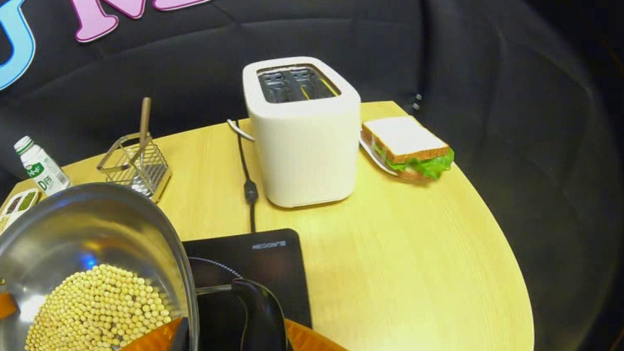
What's the range from the camera to the pot at <82, 290>, in centimeters? A rough figure will do. Don't use digits.
Fifteen centimetres.

What's the range from the camera to the induction cooktop at <251, 265>, in centimeters? A rough figure will do. Don't use digits.
Twenty-four centimetres.

What's the range from the camera to the spot at <176, 174>, in centimeters? A rough figure will do. Don't use digits.
Forty-three centimetres.

